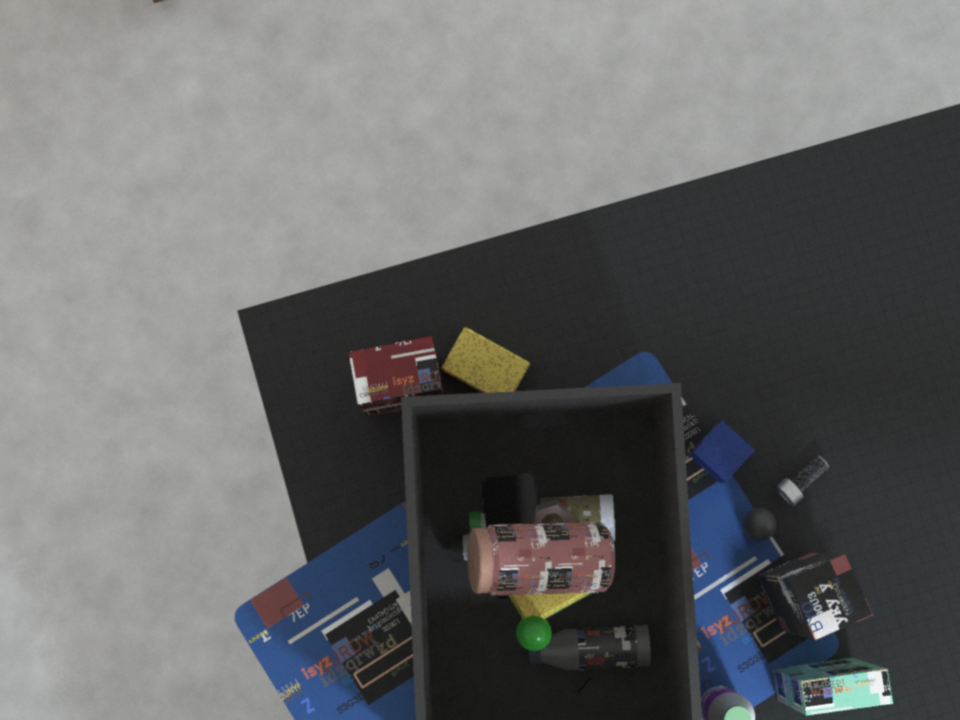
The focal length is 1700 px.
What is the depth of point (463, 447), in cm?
202.8
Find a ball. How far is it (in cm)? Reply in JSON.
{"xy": [759, 524], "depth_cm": 198.2}
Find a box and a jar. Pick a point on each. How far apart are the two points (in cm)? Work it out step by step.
Box: at (832, 686), depth ≈ 182.7 cm
Jar: at (541, 558), depth ≈ 180.3 cm
Difference across the image ≈ 34.4 cm
Depth difference = 182.7 − 180.3 = 2.4 cm
Distance = √(difference across the image² + depth difference²) = √(34.4² + 2.4²) = 34.5 cm
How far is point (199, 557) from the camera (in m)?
2.861
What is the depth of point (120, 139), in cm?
293.8
